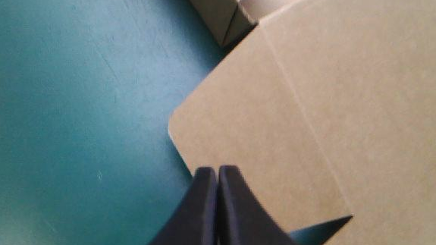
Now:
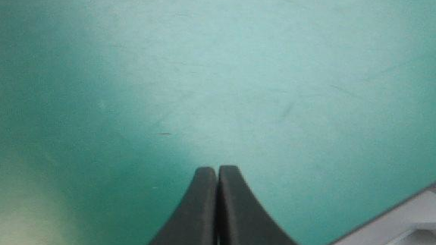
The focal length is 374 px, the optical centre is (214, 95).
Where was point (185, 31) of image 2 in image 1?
[175, 109]
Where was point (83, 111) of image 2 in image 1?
[84, 182]
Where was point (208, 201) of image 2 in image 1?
on the gripper
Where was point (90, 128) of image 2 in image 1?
[89, 198]
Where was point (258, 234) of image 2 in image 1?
on the gripper
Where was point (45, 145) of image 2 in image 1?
[49, 213]
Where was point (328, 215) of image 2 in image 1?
out of view
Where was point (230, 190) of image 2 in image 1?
on the gripper
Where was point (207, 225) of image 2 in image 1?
on the gripper
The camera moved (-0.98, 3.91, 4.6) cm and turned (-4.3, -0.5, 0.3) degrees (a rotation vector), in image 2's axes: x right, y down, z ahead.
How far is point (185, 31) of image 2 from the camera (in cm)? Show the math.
Same point in image 1: (175, 109)
Lens distortion: small
With the camera's turn undone = (175, 109) rotated by (4.3, 0.5, -0.3) degrees = (178, 81)
Disparity in y = 81 − 31 = 50 px
Pixels from centre = 81 − 95 = -14 px
Depth = (focal length × move down − pixels from centre × move ahead) ÷ disparity = (374 × 3.91 − (-14) × 4.6) ÷ 50 = (1462.34 − (-64.4)) ÷ 50 = 1526.74 ÷ 50 = 30.5 cm
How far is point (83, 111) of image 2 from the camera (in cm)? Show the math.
Same point in image 1: (84, 182)
Lens distortion: small
With the camera's turn undone = (84, 182) rotated by (4.3, 0.5, -0.3) degrees = (90, 153)
Disparity in y = 153 − 111 = 42 px
Pixels from centre = 153 − 95 = 58 px
Depth = (focal length × move down − pixels from centre × move ahead) ÷ disparity = (374 × 3.91 − 58 × 4.6) ÷ 42 = (1462.34 − 266.8) ÷ 42 = 1195.54 ÷ 42 = 28.5 cm
